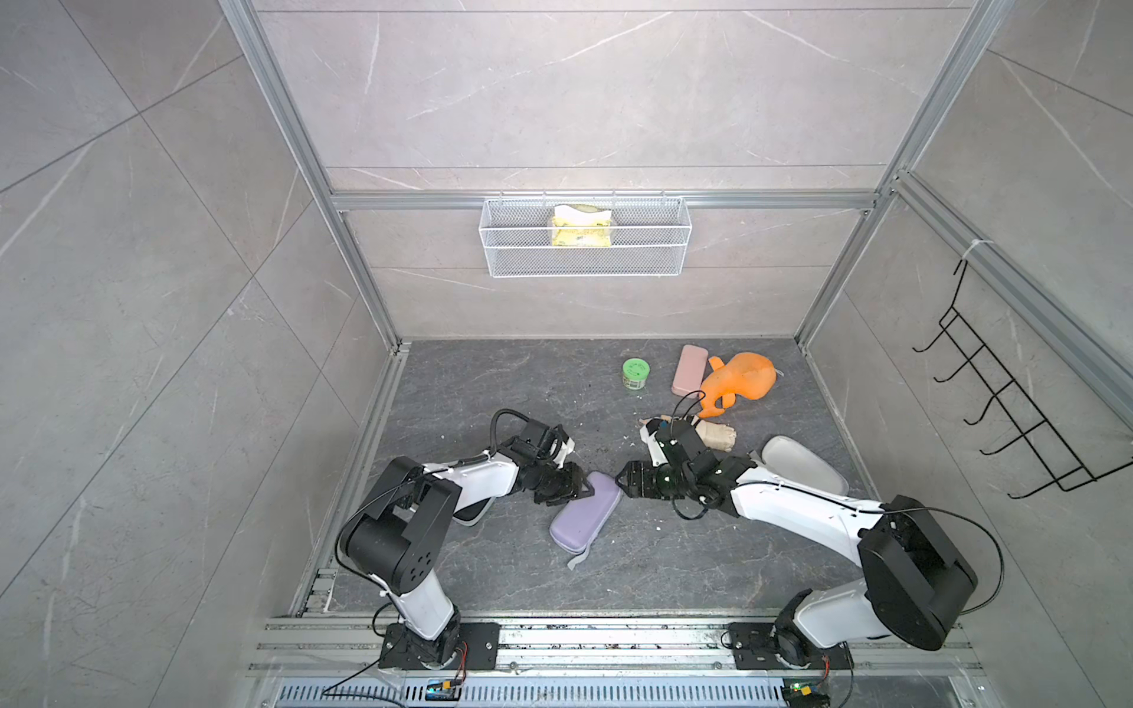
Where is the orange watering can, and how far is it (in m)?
(752, 375), 1.056 m
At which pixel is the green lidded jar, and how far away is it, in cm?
(636, 370), 110.2 cm
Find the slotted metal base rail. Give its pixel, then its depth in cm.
(517, 666), 74.3 cm
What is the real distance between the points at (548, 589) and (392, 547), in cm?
43.8
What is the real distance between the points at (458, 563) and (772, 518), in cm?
59.2
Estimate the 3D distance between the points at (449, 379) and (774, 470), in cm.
83.5
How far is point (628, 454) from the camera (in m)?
1.001
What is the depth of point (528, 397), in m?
1.102
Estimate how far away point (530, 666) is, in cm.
74.6
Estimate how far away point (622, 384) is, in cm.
113.0
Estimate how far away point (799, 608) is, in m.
0.650
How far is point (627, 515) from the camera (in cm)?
91.2
